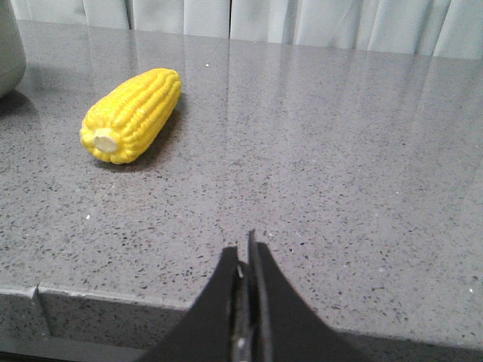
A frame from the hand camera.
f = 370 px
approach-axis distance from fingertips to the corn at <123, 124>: 166 millimetres
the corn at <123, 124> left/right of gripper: left
